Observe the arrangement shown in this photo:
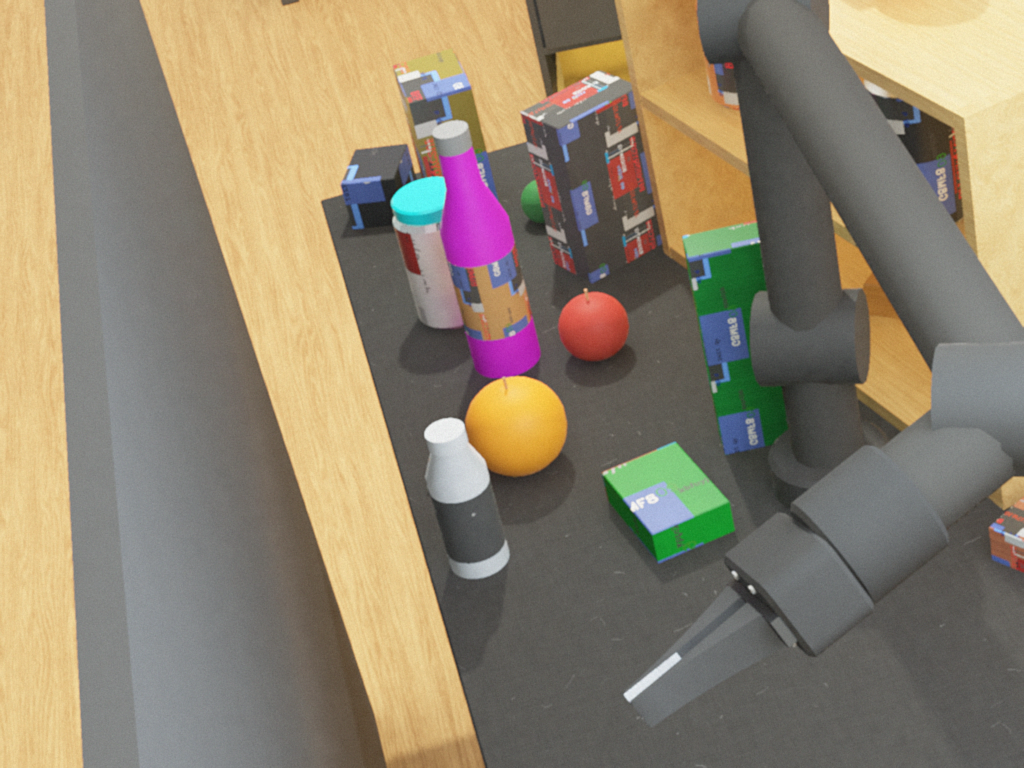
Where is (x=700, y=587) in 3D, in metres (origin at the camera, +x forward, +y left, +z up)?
(1.570, -0.139, -0.150)

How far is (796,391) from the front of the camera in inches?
61.63

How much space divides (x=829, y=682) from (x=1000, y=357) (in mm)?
431

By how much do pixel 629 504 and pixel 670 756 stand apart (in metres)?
0.25

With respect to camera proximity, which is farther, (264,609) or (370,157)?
(370,157)

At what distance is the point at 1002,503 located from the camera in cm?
156.9

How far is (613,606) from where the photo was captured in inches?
61.91

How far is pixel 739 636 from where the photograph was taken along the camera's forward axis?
1.07m

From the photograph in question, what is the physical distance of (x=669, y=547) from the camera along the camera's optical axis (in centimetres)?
159.9

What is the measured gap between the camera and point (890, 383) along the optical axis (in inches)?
67.32

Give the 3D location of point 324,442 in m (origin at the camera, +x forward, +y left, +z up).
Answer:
(3.110, 0.275, -0.086)

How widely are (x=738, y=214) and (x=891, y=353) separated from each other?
289mm

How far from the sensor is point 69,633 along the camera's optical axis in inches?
112.47

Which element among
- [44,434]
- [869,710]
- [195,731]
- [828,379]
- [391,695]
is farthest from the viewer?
[44,434]

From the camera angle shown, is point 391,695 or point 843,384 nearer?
point 843,384

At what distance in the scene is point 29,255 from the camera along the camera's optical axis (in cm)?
380.3

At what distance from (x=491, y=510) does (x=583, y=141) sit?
425 millimetres
